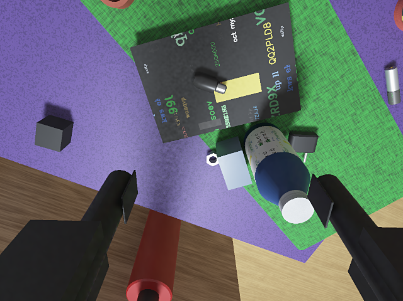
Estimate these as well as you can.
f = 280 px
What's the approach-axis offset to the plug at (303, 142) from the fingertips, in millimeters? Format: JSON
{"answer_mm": 253}
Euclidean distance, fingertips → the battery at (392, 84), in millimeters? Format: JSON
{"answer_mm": 354}
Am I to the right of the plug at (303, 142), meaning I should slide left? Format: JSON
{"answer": false}
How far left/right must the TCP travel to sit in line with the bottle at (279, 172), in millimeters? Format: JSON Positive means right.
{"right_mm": 69}
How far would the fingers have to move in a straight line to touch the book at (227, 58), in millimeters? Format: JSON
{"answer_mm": 248}
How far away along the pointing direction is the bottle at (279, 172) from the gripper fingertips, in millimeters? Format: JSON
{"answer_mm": 138}
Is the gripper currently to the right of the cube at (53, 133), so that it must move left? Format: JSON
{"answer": true}
